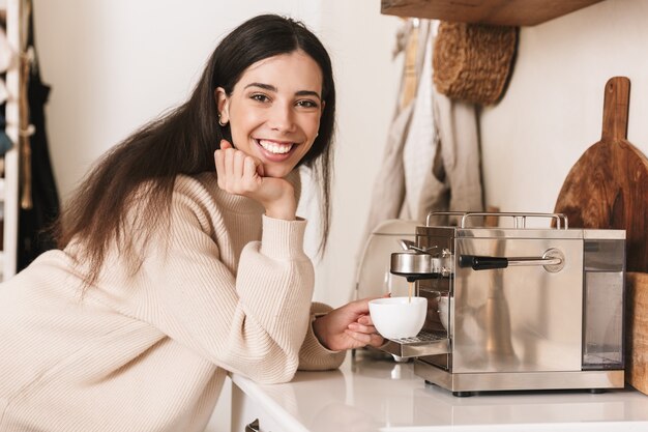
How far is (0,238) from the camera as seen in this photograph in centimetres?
245

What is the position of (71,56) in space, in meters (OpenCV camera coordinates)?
(-0.84, -0.53, 2.82)

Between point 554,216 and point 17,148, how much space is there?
5.47 ft

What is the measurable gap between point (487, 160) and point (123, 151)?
0.88 m

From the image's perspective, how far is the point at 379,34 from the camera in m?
2.64

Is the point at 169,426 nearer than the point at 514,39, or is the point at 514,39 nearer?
the point at 169,426

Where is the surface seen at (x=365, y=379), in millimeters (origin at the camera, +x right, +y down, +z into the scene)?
(66, 259, 1343)

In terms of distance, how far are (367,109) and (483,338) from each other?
5.15ft

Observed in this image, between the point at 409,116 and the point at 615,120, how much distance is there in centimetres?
74

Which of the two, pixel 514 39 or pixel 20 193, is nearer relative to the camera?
pixel 514 39

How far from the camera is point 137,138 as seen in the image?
147cm

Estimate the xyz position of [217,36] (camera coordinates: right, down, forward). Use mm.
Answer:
(-362, -611, 2891)

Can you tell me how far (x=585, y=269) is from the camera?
1240mm

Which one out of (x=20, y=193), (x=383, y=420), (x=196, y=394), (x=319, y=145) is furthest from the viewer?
(x=20, y=193)

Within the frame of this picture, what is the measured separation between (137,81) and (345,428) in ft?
6.85

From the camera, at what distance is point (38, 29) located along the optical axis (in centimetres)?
280

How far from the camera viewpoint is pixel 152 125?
150cm

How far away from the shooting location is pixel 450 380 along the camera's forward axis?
3.92 ft

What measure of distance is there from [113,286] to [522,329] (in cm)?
65

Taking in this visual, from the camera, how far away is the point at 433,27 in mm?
2088

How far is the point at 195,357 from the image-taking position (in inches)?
52.3

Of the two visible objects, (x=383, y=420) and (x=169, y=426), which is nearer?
(x=383, y=420)

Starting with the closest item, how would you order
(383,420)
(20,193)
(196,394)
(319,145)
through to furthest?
(383,420), (196,394), (319,145), (20,193)
